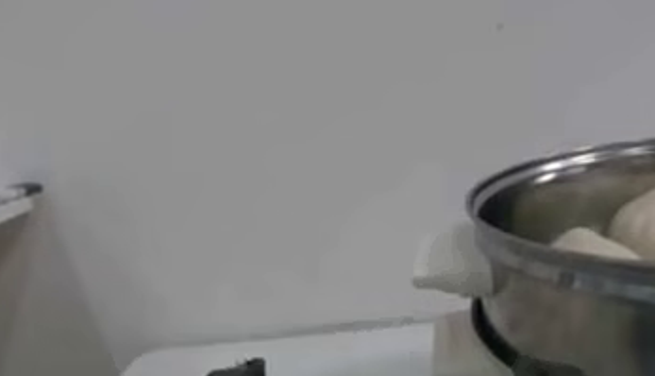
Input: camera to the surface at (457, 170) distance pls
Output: The surface at (457, 170) sits about 68.1 centimeters away.
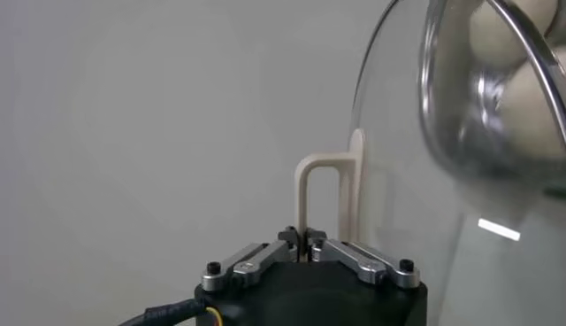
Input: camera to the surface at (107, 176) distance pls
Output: The surface at (107, 176) sits about 59.0 centimeters away.
